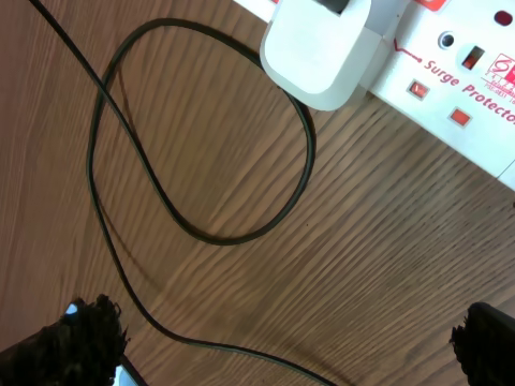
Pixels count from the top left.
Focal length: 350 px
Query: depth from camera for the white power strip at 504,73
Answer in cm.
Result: 13.9 centimetres
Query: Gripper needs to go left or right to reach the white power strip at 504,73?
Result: right
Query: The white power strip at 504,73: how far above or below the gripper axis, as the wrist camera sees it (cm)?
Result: 5.7 centimetres up
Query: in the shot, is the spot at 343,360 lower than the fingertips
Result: yes
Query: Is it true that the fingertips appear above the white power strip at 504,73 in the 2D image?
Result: no
